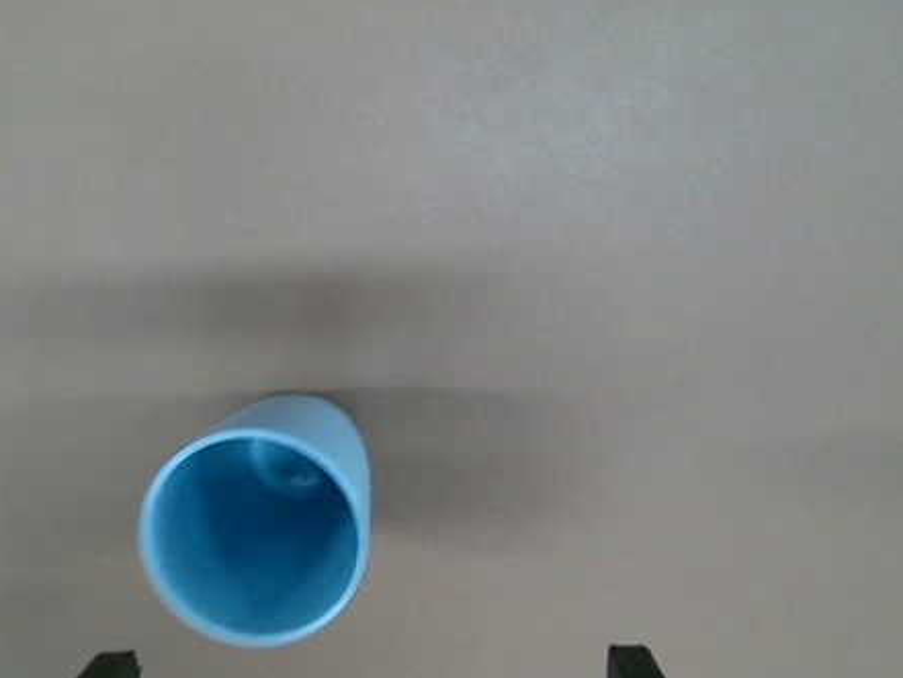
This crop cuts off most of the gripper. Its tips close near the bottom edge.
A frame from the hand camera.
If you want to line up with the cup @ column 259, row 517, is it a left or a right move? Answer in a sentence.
To grasp the cup @ column 259, row 517, the jaws have to slide left.
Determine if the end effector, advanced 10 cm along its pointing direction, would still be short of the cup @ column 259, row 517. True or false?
true
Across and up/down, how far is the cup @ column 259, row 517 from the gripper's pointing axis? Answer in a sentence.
Aligning the claw with the cup @ column 259, row 517 in the gripper's own frame takes 6.3 cm to the left and 2.6 cm down.
